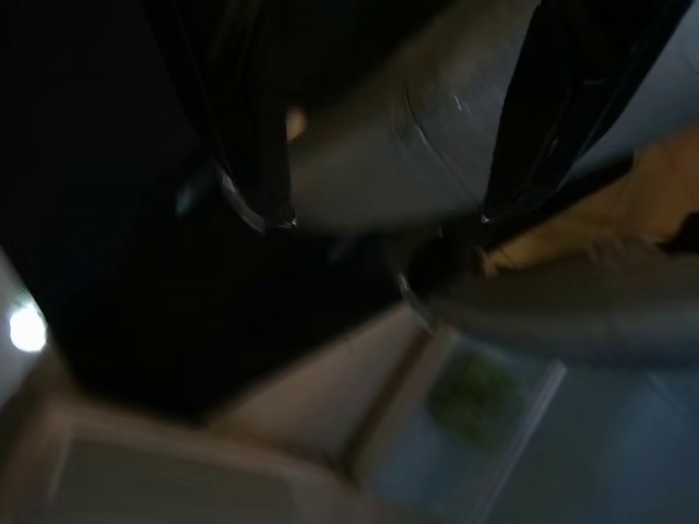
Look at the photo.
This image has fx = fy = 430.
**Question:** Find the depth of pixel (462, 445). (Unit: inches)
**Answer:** 30.1 inches

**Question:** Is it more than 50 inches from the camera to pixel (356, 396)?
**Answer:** no

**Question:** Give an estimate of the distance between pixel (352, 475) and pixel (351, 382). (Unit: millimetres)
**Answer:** 166 millimetres

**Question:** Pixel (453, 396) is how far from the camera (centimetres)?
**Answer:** 79.3 centimetres

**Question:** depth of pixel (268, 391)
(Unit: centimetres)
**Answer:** 78.4 centimetres

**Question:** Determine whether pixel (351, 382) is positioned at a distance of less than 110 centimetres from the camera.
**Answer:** yes

